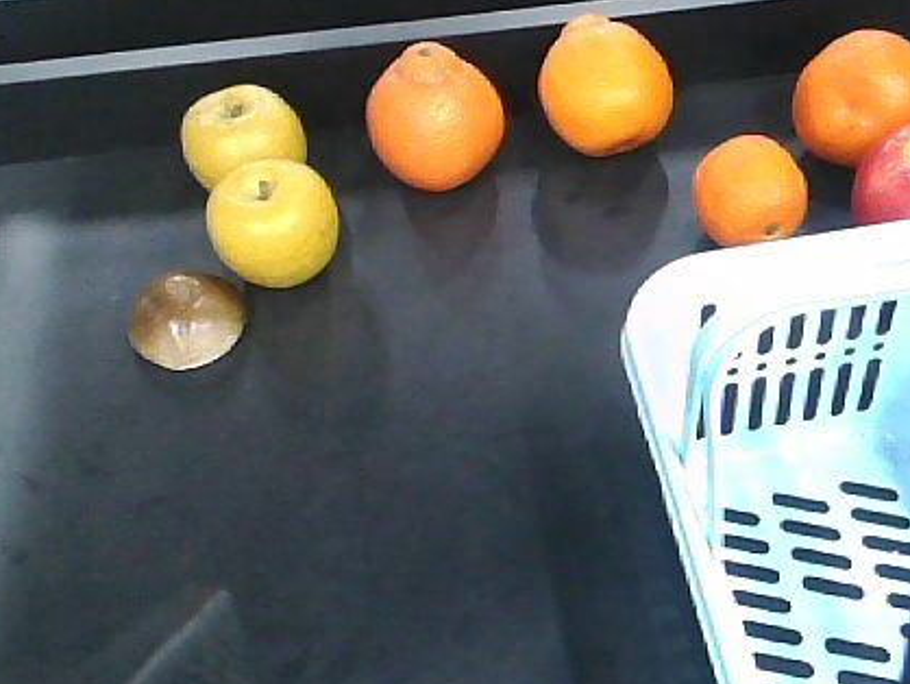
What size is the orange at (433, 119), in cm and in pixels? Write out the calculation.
Physical size ≈ 9.0 cm
Opposite edges: (384, 70), (481, 167)
Apparent size = √((481 - 384)² + (167 - 70)²) = 137 px
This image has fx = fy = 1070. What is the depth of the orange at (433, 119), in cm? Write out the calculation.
Depth = focal length × physical size / apparent size = 1070 × 9.0 / 137 = 70.3 cm
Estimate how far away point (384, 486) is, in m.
0.62
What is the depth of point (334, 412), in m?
0.65
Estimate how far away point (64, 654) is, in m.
0.56
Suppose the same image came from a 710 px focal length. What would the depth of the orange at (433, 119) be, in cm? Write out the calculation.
Depth = focal length × physical size / apparent size = 710 × 9.0 / 137 = 46.6 cm
